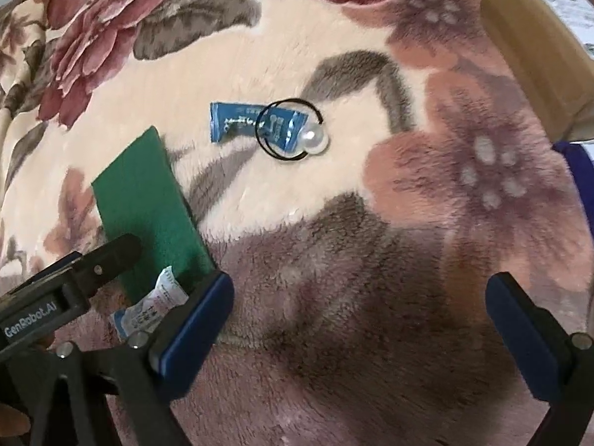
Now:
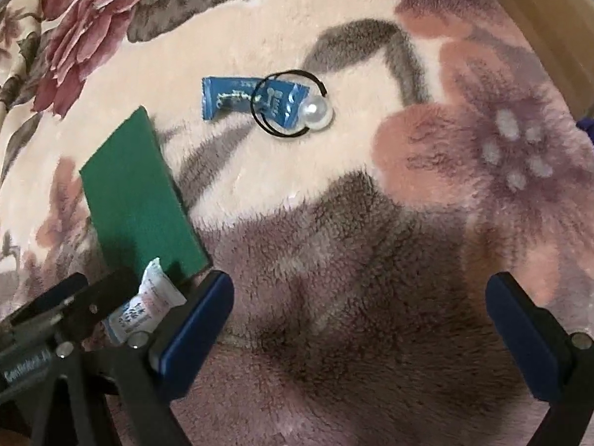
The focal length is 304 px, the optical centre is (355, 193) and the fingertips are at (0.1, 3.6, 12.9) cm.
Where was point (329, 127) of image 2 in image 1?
[325, 152]
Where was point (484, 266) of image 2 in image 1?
[460, 276]
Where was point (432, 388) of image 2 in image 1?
[415, 383]
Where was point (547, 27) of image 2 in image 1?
[527, 56]
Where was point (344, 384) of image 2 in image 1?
[337, 379]
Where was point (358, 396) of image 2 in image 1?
[349, 390]
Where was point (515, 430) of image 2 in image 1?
[492, 423]
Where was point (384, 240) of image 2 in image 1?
[372, 253]
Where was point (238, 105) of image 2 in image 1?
[243, 130]
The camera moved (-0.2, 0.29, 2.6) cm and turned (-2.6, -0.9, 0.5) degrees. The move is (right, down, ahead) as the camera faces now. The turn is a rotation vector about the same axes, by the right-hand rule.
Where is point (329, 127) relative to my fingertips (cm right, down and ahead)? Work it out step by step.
In image 1: (325, 152)
Lens distortion: small
Corrected for the turn = (325, 152) rotated by (2.6, 0.9, -0.5) degrees = (329, 138)
Disparity in y = 138 - 127 = 11 px
Pixels from centre = 138 - 193 = -55 px
Depth = (focal length * move down - pixels from centre * move ahead) / disparity = (304 * 0.29 - (-55) * 2.6) / 11 = (88.16 - (-143)) / 11 = 231.16 / 11 = 21.0 cm
Right of the camera = (x - centre x) * depth / focal length = (329 - 355) * 21.0 / 304 = -1.8 cm
Down from the camera = (y - centre y) * depth / focal length = (127 - 193) * 21.0 / 304 = -4.6 cm
From the fingertips = (right, down, depth) - fingertips = (-1.8, -4.6, 21.0) - (0.1, 3.6, 12.9) = (-1.9, -8.2, 8.1) cm
Between the fingers? no
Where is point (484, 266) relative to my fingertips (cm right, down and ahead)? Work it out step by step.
In image 1: (460, 276)
Lens distortion: too large to triangulate
Depth by eye ≈ 15.7 cm
Right of the camera ≈ 7.3 cm
Down from the camera ≈ 4.1 cm
From the fingertips = (right, down, depth) - fingertips = (7.3, 4.1, 15.7) - (0.1, 3.6, 12.9) = (7.2, 0.5, 2.8) cm
Between the fingers? no
